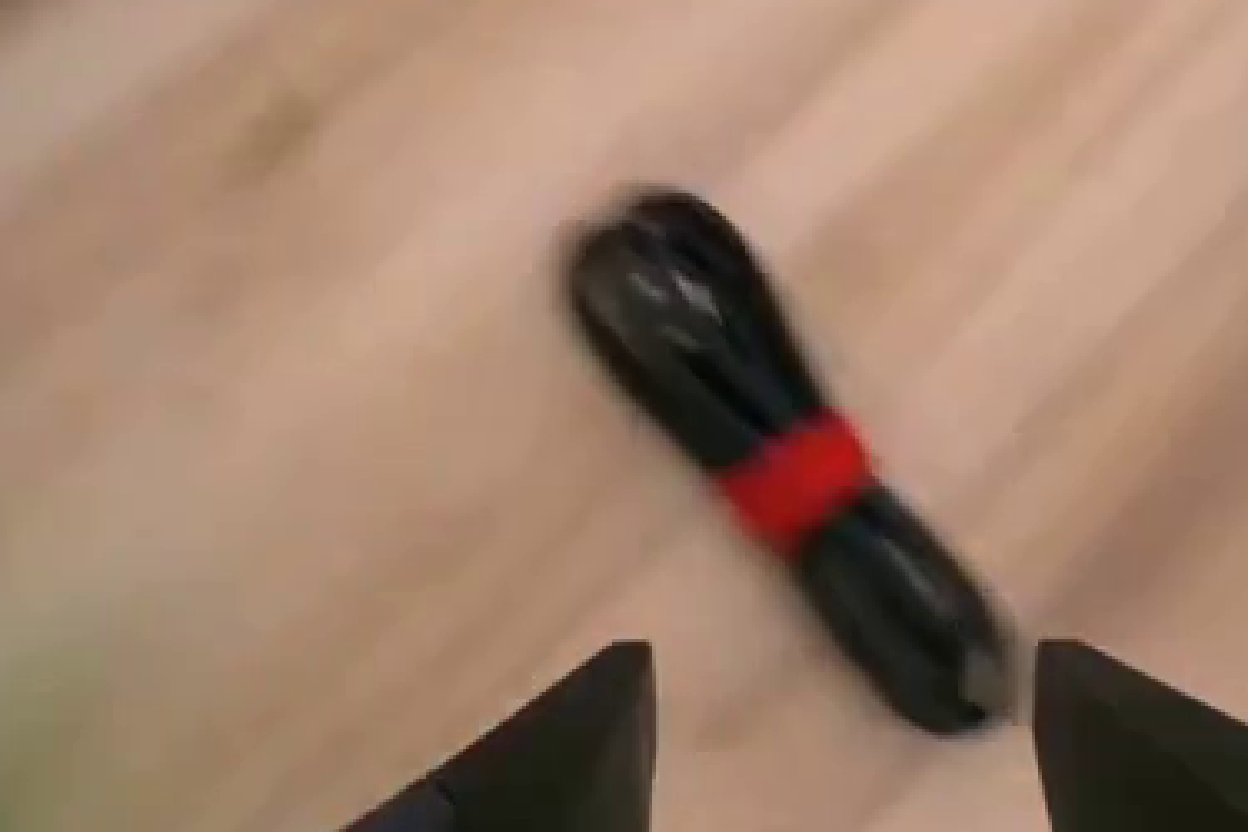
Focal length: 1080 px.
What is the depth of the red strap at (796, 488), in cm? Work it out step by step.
Physical size ≈ 2.8 cm
Endpoints: (744, 521), (863, 447)
Size in the image = √((863 − 744)² + (521 − 447)²) = 140 px
Depth = focal length × physical size / size in the image = 1080 × 2.8 / 140 = 21.6 cm
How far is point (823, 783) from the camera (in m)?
0.224
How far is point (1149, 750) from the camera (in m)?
0.079
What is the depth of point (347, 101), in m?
0.218
